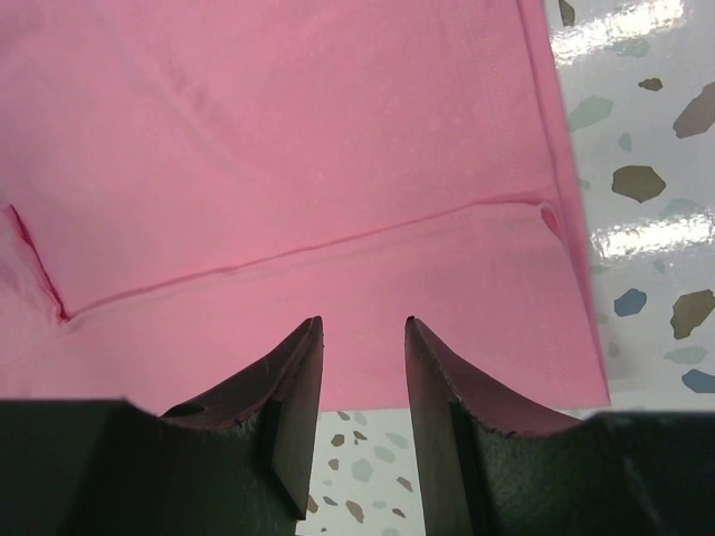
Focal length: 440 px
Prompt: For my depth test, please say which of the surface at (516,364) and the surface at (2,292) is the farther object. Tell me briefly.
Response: The surface at (2,292) sits farther back.

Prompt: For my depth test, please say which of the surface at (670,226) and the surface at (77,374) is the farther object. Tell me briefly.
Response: The surface at (77,374) sits farther back.

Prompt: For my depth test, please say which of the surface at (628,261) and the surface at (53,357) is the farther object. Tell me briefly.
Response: The surface at (53,357) sits farther back.

